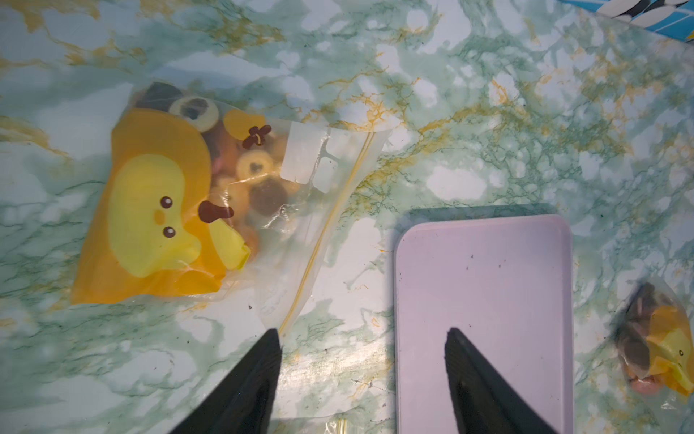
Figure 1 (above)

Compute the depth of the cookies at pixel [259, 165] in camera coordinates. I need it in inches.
around 7.7 inches
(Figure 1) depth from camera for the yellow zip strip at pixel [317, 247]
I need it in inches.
around 9.6 inches
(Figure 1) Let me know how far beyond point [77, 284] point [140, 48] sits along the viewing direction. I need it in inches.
around 1.4 inches
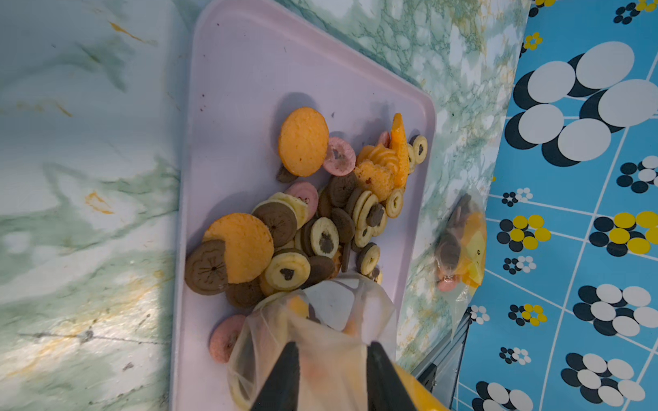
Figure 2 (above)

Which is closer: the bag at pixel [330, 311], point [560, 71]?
the bag at pixel [330, 311]
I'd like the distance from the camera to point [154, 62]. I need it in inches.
around 5.1 inches
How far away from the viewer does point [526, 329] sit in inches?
around 25.4 inches
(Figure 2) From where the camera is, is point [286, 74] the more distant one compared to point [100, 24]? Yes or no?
yes
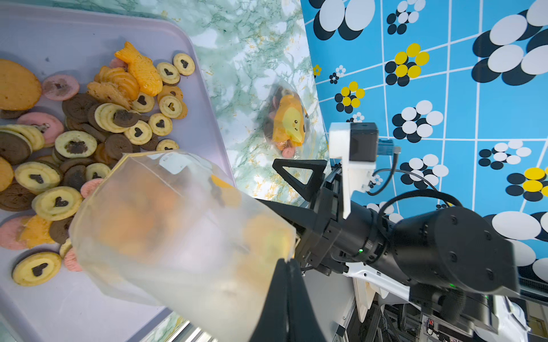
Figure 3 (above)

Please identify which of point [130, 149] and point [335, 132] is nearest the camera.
point [335, 132]
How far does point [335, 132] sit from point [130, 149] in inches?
around 9.7 inches
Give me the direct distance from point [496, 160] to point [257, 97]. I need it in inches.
around 22.6 inches
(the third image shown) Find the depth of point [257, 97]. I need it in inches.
around 16.7 inches
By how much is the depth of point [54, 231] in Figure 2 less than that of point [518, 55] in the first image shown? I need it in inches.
8.3 inches
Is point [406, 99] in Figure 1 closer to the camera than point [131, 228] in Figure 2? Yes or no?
no
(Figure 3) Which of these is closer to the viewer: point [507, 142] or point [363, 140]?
point [363, 140]
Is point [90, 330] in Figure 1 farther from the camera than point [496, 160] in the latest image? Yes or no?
no
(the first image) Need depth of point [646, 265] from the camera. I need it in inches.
around 16.6 inches
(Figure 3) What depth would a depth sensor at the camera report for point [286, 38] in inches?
around 19.2 inches
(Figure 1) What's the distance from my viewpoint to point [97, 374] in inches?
around 7.6 inches
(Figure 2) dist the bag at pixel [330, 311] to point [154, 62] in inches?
around 6.6 inches
